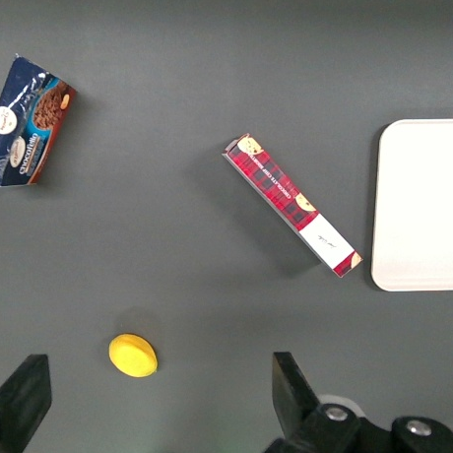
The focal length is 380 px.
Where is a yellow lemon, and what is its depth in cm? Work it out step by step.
Location: (133, 355)
Edges: (117, 336), (150, 375)
Apparent size = √((150 - 117)² + (375 - 336)²) = 51 px
Real size ≈ 8.2 cm
Depth = focal length · real size / apparent size = 380 · 8.2 / 51 = 61.1 cm
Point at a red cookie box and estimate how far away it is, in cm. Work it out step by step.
Location: (291, 205)
Edges: (233, 141), (352, 268)
Apparent size = √((352 - 233)² + (268 - 141)²) = 174 px
Real size ≈ 24.9 cm
Depth = focal length · real size / apparent size = 380 · 24.9 / 174 = 54.4 cm
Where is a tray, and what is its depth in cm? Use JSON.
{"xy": [439, 276], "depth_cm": 61.1}
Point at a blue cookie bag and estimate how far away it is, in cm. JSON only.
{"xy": [18, 122], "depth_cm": 46.7}
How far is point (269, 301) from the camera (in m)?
0.621
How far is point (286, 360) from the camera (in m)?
0.133
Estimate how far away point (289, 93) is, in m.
0.564
